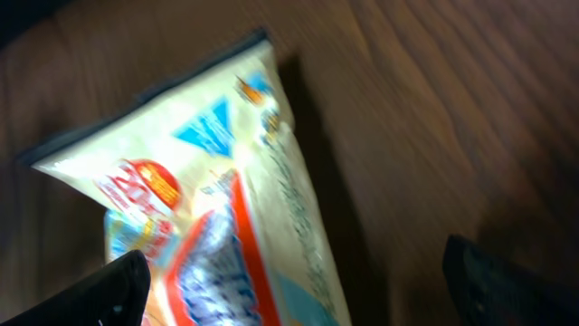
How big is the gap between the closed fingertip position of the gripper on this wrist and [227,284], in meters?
0.04

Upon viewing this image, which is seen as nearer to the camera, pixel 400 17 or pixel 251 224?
pixel 251 224

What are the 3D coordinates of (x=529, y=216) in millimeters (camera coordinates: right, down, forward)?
(115, 26, 138)

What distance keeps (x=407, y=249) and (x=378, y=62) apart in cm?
10.8

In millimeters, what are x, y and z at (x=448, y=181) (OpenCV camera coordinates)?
(83, 10, 150)

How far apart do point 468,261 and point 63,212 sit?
23.5 cm

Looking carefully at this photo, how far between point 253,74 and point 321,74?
54 millimetres

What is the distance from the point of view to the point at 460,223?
0.473ft

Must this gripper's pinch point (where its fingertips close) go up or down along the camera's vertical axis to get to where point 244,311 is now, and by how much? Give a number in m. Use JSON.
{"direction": "down", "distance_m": 0.024}

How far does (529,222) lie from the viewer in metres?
0.14

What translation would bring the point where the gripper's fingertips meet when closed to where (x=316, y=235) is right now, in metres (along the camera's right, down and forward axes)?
(0.012, -0.004, 0.026)

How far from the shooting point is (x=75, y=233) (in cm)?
19.3

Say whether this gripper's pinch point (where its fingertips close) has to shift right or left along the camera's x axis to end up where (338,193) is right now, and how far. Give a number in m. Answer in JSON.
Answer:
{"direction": "right", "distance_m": 0.029}

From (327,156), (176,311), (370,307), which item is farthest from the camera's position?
(327,156)

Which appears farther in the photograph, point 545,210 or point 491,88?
point 491,88

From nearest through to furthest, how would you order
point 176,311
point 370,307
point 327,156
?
point 176,311 → point 370,307 → point 327,156

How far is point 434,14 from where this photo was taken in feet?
0.58

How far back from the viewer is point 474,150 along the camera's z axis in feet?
0.49

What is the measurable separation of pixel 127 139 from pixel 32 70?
186 mm

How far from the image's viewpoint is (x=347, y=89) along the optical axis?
6.93 inches

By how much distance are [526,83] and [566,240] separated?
0.08m

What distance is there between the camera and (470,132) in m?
0.15

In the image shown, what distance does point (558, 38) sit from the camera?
0.512 feet

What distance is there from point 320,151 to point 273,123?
4.2 centimetres

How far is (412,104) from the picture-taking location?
0.17 metres

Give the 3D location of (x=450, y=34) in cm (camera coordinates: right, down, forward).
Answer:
(9.6, -7.4, 17.0)

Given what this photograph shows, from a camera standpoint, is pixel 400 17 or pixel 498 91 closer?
pixel 498 91
